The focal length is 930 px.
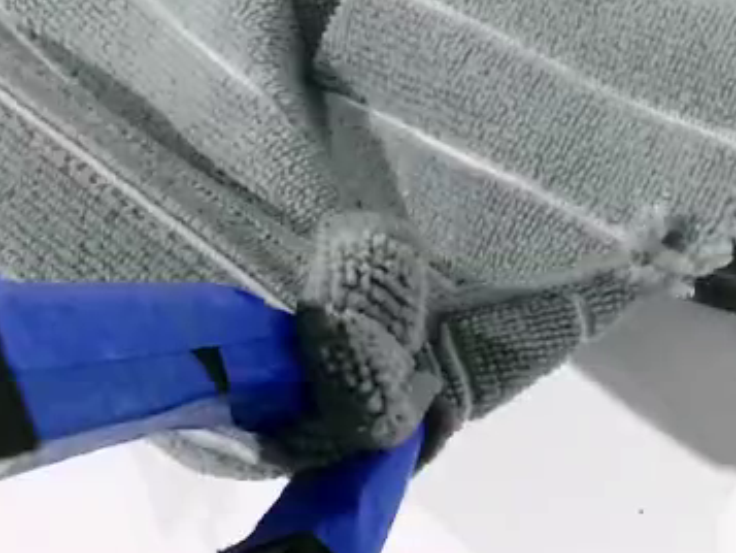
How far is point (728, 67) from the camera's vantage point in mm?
174

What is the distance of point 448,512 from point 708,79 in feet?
0.594

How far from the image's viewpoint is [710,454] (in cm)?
23.1

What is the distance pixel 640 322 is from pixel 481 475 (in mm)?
83

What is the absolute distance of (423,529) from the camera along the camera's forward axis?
318 mm

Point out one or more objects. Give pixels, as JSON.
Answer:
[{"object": "towel", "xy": [541, 69]}]

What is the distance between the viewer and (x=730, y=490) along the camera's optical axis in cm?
22.8

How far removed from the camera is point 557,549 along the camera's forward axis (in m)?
0.276

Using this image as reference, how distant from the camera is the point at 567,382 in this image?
0.262 metres

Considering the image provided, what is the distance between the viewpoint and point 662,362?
237 millimetres

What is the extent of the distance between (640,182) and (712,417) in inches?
3.23

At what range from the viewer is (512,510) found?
11.29 inches

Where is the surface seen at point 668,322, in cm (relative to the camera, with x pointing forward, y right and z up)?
(23.2, 7.7, -1.2)

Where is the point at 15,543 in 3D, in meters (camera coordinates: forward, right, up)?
(0.561, -0.201, -0.154)
